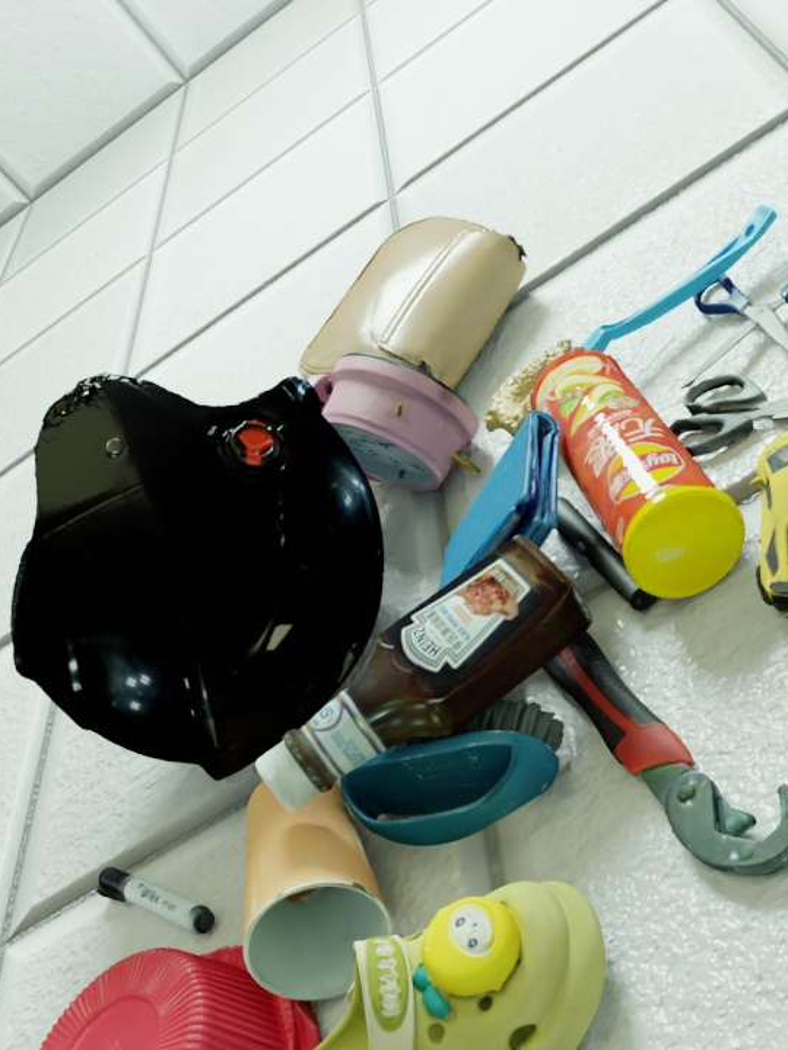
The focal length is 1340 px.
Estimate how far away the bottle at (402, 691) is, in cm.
73.5
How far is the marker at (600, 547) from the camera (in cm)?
83.4
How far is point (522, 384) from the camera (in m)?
0.934
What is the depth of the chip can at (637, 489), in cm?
83.4
